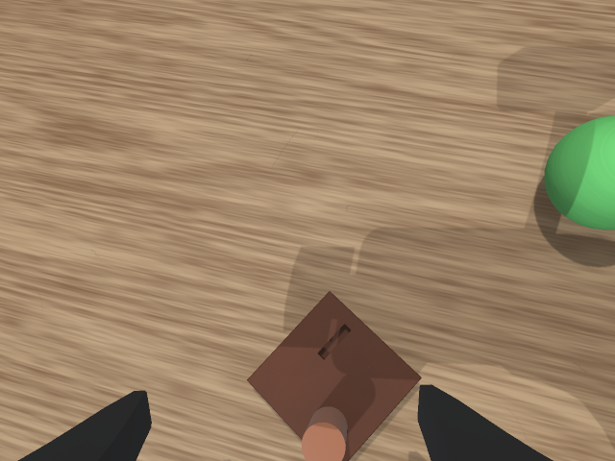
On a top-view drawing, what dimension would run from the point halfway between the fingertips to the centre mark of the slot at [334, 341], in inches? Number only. 0.9
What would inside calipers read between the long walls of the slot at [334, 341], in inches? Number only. 0.2
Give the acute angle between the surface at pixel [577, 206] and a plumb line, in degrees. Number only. 12
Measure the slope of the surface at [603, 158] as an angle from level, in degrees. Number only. 36
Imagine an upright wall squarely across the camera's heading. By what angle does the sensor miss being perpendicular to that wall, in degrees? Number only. 14
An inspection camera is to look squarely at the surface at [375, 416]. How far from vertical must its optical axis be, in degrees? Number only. 0
